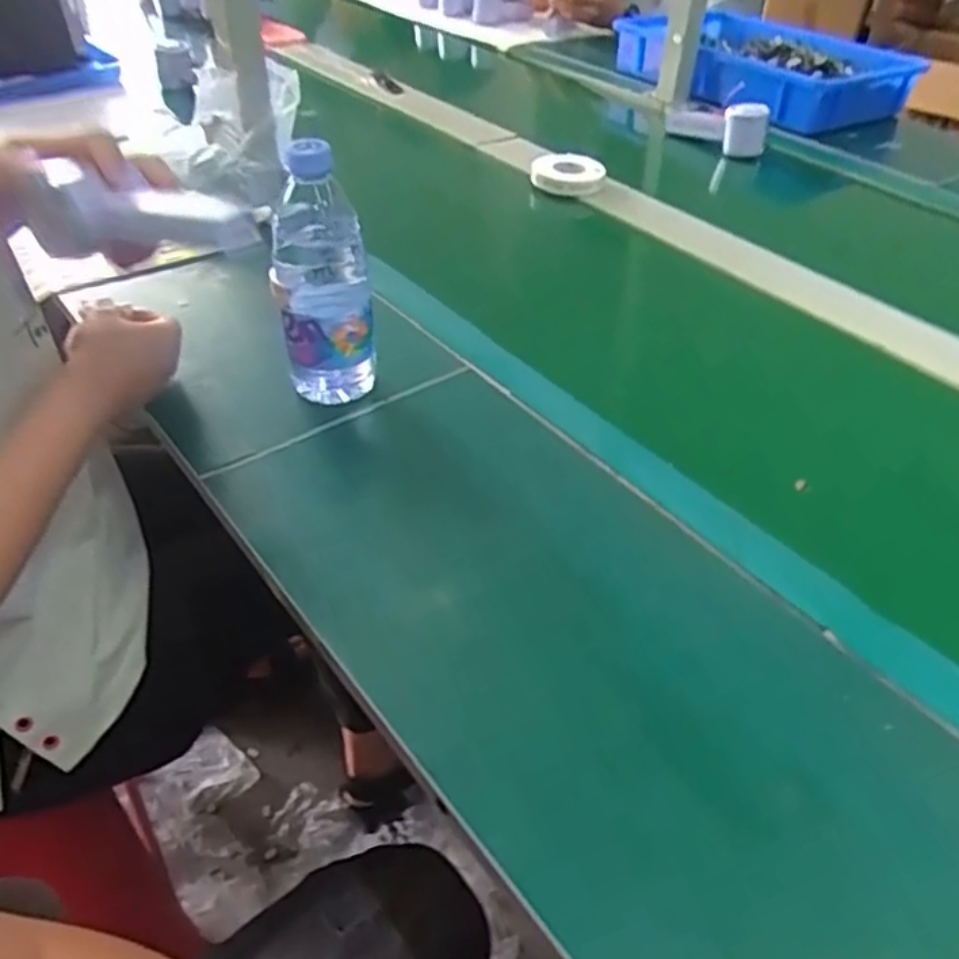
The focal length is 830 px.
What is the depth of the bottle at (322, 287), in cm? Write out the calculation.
Opposite edges: (296, 139), (339, 406)
True size ≈ 20.6 cm
Size in the image = √((339 - 296)² + (406 - 139)²) = 270 px
Depth = focal length · true size / size in the image = 830 · 20.6 / 270 = 63.3 cm
